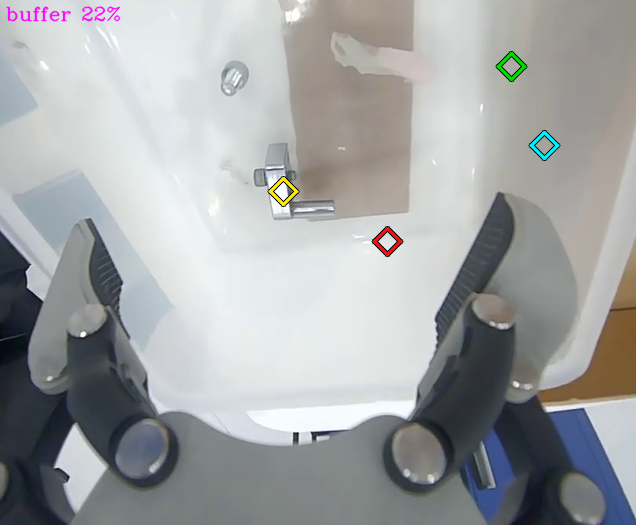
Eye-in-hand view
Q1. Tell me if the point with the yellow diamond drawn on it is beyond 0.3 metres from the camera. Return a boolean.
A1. false

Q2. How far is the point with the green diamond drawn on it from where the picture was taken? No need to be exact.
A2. 0.17 metres

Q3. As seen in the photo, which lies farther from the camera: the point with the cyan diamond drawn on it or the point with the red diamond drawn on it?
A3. the point with the red diamond drawn on it

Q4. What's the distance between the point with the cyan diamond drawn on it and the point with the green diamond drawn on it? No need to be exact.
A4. 0.04 metres

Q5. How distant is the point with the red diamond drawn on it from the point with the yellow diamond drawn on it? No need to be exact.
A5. 0.09 metres

